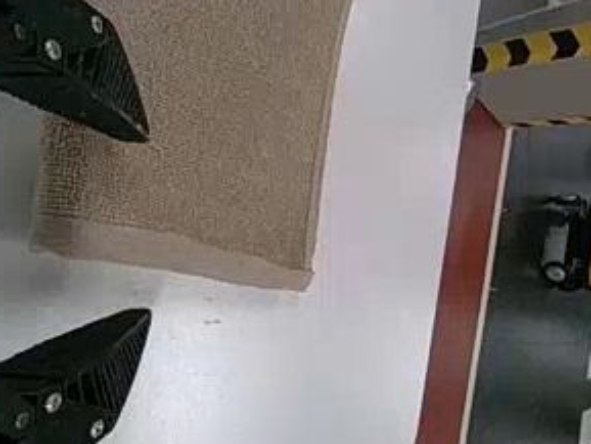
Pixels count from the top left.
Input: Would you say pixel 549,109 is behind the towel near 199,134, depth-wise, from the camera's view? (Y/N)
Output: Y
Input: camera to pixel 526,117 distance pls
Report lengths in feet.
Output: 8.2 feet.
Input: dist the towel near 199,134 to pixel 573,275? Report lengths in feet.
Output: It's about 12.9 feet.
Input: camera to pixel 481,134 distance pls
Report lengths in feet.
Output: The depth is 8.4 feet.
